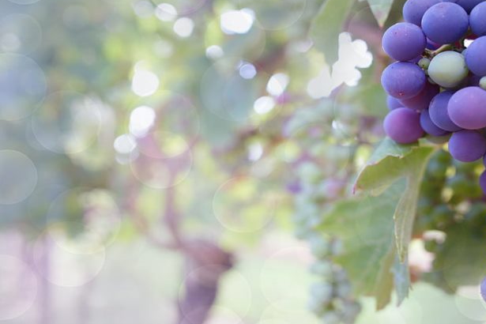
The vector from the grape leaf near (x=369, y=243) to pixel (x=453, y=196) has a length of 6 cm.
The distance from the camera to the grape leaf near (x=369, y=243) is 41 cm.
A straight line from pixel (x=393, y=86) to pixel (x=332, y=136) would be 24 cm long.
The z-distance from the camera to pixel (x=461, y=265) is 41 cm.
The range from the camera to pixel (x=393, y=86) is 30 cm.
In camera coordinates, pixel (x=332, y=136) has a depth of 53 cm.
From where the picture was taken, pixel (x=453, y=196) is about 44 cm away.
